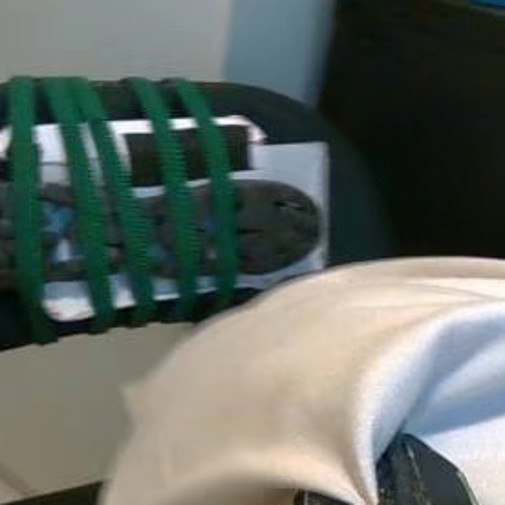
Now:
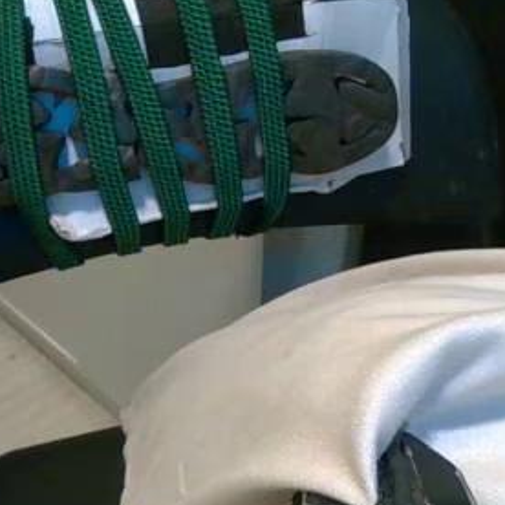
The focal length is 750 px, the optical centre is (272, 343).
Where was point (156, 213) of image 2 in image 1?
[129, 300]
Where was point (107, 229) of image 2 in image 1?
[89, 312]
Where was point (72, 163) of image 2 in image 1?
[65, 259]
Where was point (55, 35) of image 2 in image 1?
[60, 158]
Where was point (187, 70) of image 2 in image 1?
[160, 190]
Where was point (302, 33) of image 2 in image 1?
[249, 167]
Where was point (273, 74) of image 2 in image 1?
[227, 196]
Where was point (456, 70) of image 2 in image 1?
[361, 199]
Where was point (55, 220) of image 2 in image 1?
[47, 304]
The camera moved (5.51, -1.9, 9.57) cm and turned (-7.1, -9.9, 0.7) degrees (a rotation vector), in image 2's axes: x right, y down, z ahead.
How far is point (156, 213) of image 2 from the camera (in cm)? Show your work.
Same point in image 1: (129, 300)
Lens distortion: small
Without the rotation = (129, 300) rotated by (7.1, 9.9, -0.7) degrees = (258, 208)
Disparity in x = 258 - 156 = 102 px
Pixels from centre = 258 - 272 = -14 px
Depth = (focal length · move right - pixels from centre · move ahead) / disparity = (750 · 5.51 - (-14) · 9.57) / 102 = (4132.5 - (-133.98)) / 102 = 4266.48 / 102 = 41.8 cm
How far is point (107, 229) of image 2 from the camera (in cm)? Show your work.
Same point in image 1: (89, 312)
Lens distortion: small
Without the rotation = (89, 312) rotated by (7.1, 9.9, -0.7) degrees = (220, 221)
Disparity in x = 220 - 107 = 113 px
Pixels from centre = 220 - 272 = -52 px
Depth = (focal length · move right - pixels from centre · move ahead) / disparity = (750 · 5.51 - (-52) · 9.57) / 113 = (4132.5 - (-497.64)) / 113 = 4630.14 / 113 = 41.0 cm
